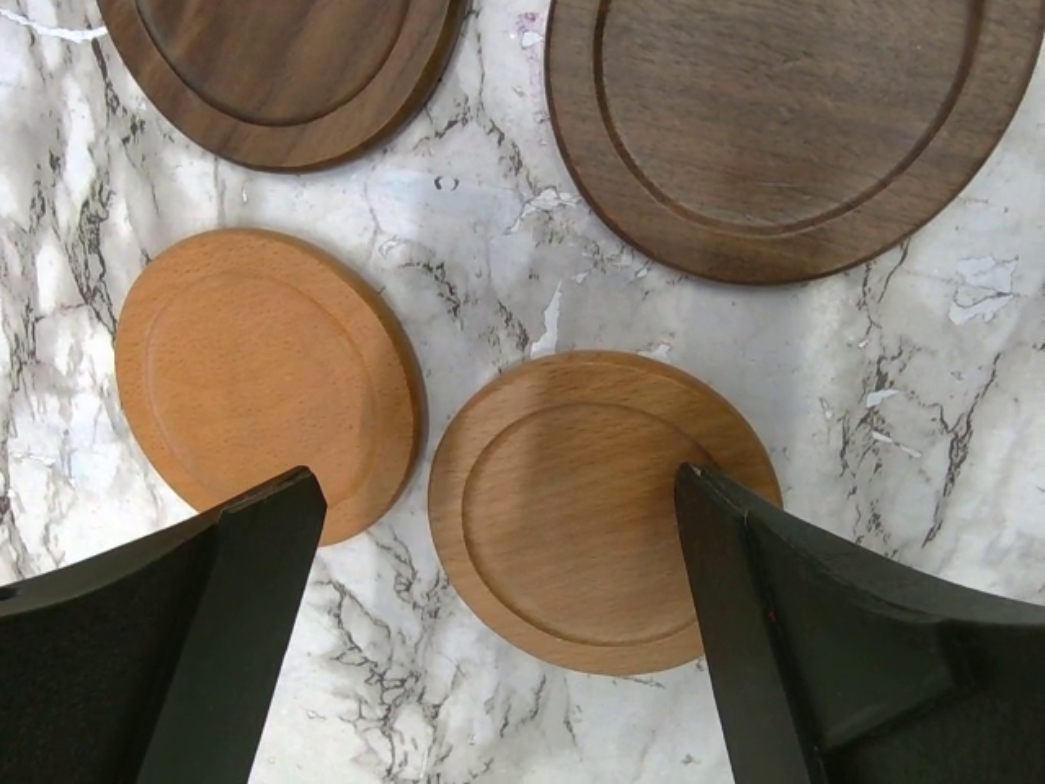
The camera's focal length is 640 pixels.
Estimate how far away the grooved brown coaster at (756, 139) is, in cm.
12.2
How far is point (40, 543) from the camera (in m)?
0.217
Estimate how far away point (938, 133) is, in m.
0.119
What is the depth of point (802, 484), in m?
0.153
